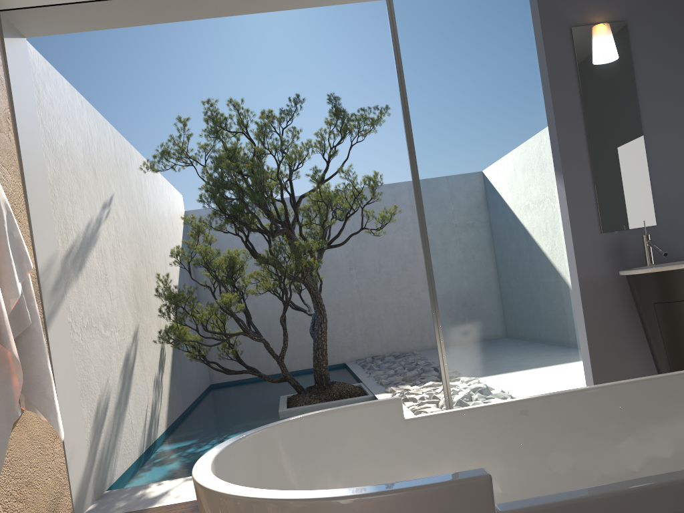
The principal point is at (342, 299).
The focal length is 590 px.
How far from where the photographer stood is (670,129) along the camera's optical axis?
3662 mm

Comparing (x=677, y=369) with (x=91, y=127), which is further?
(x=91, y=127)

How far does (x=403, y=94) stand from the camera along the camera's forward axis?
3624 mm

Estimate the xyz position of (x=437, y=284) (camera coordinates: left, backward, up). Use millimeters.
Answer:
(-587, -3645, 89)

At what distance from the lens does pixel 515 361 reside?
12.1 ft

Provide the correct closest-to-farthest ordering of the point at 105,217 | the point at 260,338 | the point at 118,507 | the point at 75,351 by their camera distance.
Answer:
the point at 118,507
the point at 75,351
the point at 105,217
the point at 260,338

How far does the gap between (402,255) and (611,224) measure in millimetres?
6001

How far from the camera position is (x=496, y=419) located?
1.95m

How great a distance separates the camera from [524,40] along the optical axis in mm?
3704

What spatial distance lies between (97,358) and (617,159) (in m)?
3.72

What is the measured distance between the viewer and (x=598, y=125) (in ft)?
11.8

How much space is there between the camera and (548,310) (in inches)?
146

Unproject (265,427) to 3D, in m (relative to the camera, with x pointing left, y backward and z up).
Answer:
(0.23, -1.77, -0.38)

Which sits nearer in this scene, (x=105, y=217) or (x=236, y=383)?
(x=105, y=217)

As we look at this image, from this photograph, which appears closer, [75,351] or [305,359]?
[75,351]

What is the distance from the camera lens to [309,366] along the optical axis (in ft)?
30.9

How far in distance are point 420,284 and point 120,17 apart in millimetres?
6650

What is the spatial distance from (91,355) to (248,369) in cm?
268

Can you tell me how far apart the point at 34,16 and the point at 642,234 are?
3918 mm

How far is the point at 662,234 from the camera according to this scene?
3.65m

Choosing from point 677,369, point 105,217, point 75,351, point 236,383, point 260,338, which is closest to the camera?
point 677,369

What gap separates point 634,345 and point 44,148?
394 cm

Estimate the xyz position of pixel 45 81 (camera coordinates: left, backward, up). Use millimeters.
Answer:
(2022, -4024, 1486)
